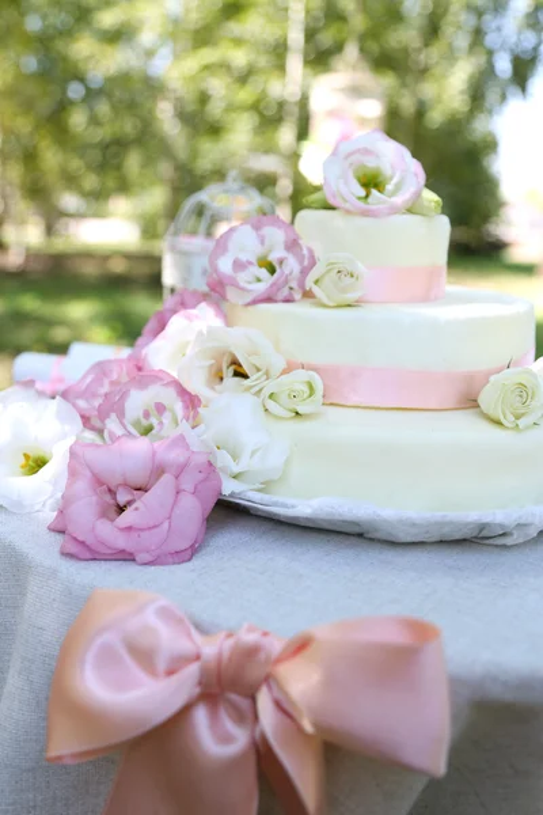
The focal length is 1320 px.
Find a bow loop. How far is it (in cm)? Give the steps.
Position in the image: (372, 689)
Endpoints: (284, 648), (448, 726)
Apparent size = √((448 - 284)² + (726 - 648)²) = 182 px
Actual size ≈ 10.2 cm
Depth = focal length · actual size / apparent size = 1320 · 10.2 / 182 = 74.0 cm
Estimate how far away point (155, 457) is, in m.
0.878
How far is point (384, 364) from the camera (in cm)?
95.8
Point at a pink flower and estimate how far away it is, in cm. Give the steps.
Position in the image: (136, 500)
Endpoints: (56, 515), (220, 486)
Apparent size = √((220 - 56)² + (515 - 486)²) = 167 px
Actual size ≈ 11.1 cm
Depth = focal length · actual size / apparent size = 1320 · 11.1 / 167 = 87.7 cm
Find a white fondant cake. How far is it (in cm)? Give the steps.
Position in the image: (392, 347)
Endpoints: (316, 211), (466, 510)
Apparent size = √((466 - 316)² + (510 - 211)²) = 335 px
Actual size ≈ 24.2 cm
Depth = focal length · actual size / apparent size = 1320 · 24.2 / 335 = 95.4 cm
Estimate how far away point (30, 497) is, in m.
0.934
